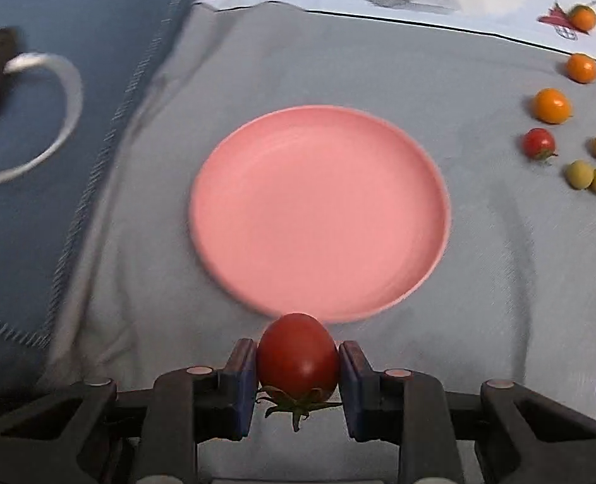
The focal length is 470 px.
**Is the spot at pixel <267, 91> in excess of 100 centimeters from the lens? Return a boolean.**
False

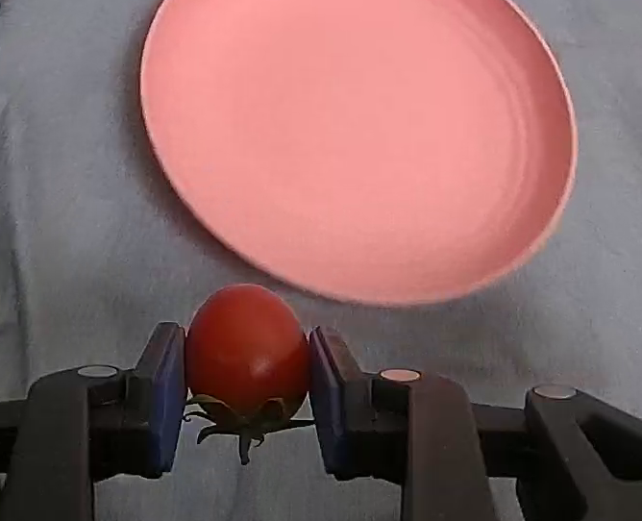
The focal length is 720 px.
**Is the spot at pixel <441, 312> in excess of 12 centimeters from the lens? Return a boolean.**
True

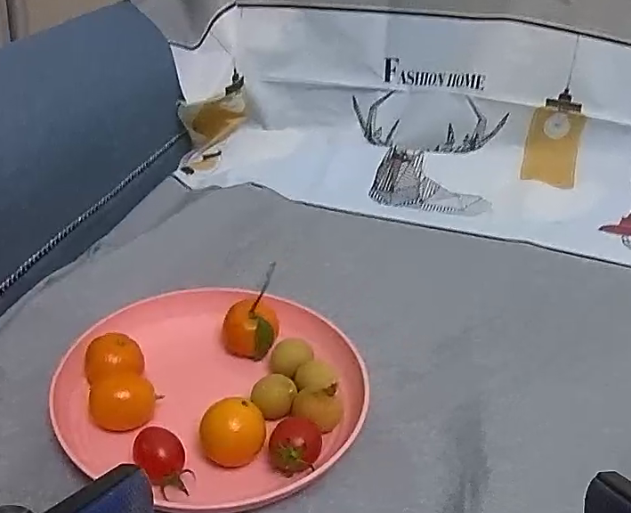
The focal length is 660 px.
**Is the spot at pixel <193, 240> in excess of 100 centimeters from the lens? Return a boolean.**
False

